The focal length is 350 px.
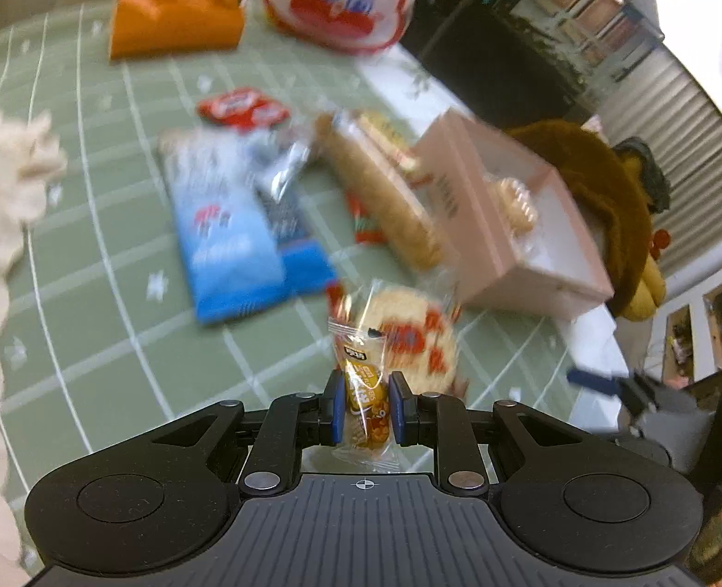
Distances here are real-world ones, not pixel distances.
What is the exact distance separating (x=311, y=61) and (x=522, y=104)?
5.891 feet

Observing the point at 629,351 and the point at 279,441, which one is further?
the point at 629,351

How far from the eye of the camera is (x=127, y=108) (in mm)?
207

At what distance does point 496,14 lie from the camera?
145.6 cm

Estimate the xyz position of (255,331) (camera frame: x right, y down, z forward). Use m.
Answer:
(-0.059, 0.021, 0.187)

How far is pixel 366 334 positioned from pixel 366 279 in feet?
0.295

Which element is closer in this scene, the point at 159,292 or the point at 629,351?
the point at 159,292

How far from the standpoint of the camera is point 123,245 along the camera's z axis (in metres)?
0.167

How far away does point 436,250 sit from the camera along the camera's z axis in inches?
9.61

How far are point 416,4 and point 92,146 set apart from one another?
2.266 metres

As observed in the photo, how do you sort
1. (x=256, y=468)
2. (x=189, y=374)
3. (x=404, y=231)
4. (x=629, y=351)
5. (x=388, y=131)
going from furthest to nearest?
(x=629, y=351), (x=388, y=131), (x=404, y=231), (x=189, y=374), (x=256, y=468)

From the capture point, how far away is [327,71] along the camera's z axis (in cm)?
36.3

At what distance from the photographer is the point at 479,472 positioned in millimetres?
62

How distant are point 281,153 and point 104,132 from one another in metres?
0.147

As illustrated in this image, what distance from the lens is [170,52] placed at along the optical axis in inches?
10.17

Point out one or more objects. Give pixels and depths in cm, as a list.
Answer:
- small yellow-orange candy packet (365,398): 13.7 cm

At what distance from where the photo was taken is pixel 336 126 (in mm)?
244

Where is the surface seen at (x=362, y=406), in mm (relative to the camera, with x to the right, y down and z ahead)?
(1, 46, 135)
